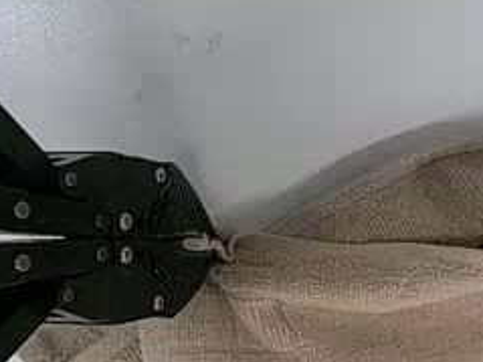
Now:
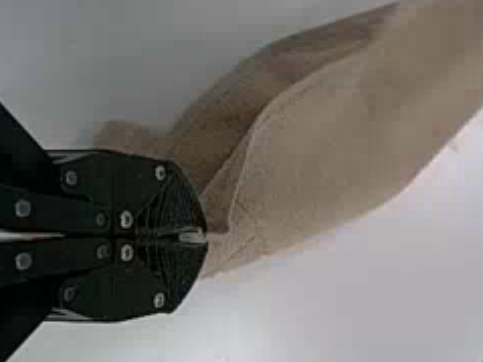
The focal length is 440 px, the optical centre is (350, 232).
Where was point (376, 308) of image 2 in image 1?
out of view
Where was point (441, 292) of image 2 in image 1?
out of view
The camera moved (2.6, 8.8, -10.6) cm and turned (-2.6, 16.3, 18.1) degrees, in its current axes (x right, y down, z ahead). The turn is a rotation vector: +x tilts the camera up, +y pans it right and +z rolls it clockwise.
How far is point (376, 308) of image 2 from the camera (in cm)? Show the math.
Same point in image 1: out of view, so can't triangulate
Estimated depth ≈ 43.3 cm
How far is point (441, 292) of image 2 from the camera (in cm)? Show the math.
Same point in image 1: out of view, so can't triangulate
Estimated depth ≈ 47.8 cm
